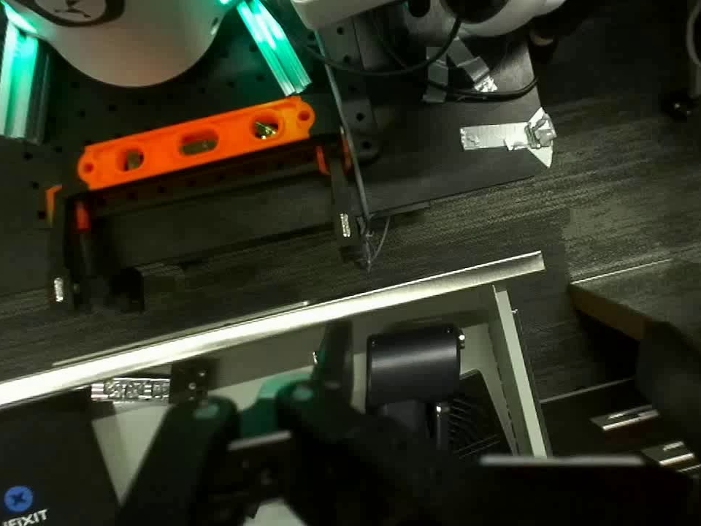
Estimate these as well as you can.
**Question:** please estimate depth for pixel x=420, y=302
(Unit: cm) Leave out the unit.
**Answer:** 46.6

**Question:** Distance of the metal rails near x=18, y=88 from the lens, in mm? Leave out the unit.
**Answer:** 454

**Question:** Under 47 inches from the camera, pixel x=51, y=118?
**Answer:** yes

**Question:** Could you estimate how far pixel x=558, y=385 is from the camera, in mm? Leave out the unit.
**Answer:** 1243

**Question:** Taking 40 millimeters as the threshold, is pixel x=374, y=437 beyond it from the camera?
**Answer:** yes

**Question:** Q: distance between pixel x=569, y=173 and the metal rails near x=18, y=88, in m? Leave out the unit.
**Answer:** 1.116

